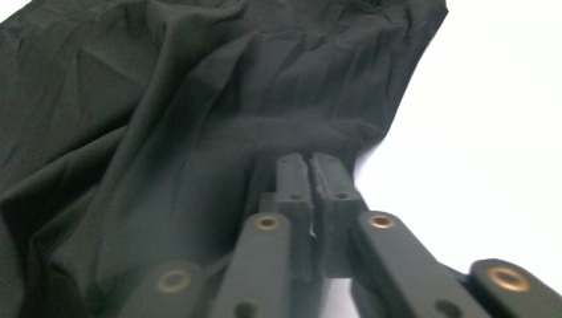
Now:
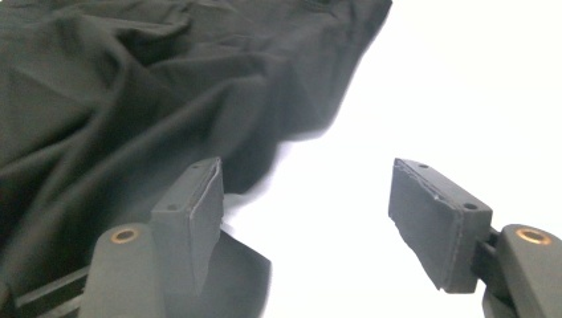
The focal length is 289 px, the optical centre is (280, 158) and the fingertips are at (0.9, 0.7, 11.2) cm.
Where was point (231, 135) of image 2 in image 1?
[296, 131]
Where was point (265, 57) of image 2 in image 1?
[322, 54]
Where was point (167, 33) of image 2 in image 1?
[223, 15]
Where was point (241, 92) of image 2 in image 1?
[302, 86]
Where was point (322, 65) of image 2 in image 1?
[377, 67]
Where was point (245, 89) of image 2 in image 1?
[305, 83]
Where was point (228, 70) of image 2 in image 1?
[286, 63]
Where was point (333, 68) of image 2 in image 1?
[389, 72]
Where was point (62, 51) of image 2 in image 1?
[127, 34]
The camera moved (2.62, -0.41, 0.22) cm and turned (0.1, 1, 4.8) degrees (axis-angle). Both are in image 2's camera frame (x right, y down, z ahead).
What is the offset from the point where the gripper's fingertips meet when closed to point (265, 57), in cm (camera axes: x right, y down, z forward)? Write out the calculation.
Same point in image 1: (322, 54)
Lens distortion: small
Corrected for the turn = (322, 54) rotated by (-0.1, -1, -4.8) degrees = (308, 52)
Parallax in x = 308 − 265 = 43 px
Pixels from centre = 308 − 280 = 28 px
Depth = (focal length × move right − pixels from centre × move ahead) / parallax = (289 × 2.62 − 28 × 0.22) / 43 = (757.18 − 6.16) / 43 = 751.02 / 43 = 17.5 cm
Right of the camera = (x − centre x) × depth / focal length = (265 − 280) × 17.5 / 289 = -0.9 cm
Down from the camera = (y − centre y) × depth / focal length = (57 − 158) × 17.5 / 289 = -6.1 cm
Offset = (right, down, depth) − fingertips = (-0.9, -6.1, 17.5) − (0.9, 0.7, 11.2) = (-1.8, -6.8, 6.3) cm
Between the fingers? no
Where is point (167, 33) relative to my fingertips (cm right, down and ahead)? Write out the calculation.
Same point in image 1: (223, 15)
Lens distortion: small
Corrected for the turn = (223, 15) rotated by (-0.1, -1, -4.8) degrees = (206, 21)
Parallax in x = 206 − 167 = 39 px
Pixels from centre = 206 − 280 = -74 px
Depth = (focal length × move right − pixels from centre × move ahead) / parallax = (289 × 2.62 − (-74) × 0.22) / 39 = (757.18 − (-16.28)) / 39 = 773.46 / 39 = 19.8 cm
Right of the camera = (x − centre x) × depth / focal length = (167 − 280) × 19.8 / 289 = -7.7 cm
Down from the camera = (y − centre y) × depth / focal length = (33 − 158) × 19.8 / 289 = -8.6 cm
Offset = (right, down, depth) − fingertips = (-7.7, -8.6, 19.8) − (0.9, 0.7, 11.2) = (-8.6, -9.3, 8.6) cm
Between the fingers? no
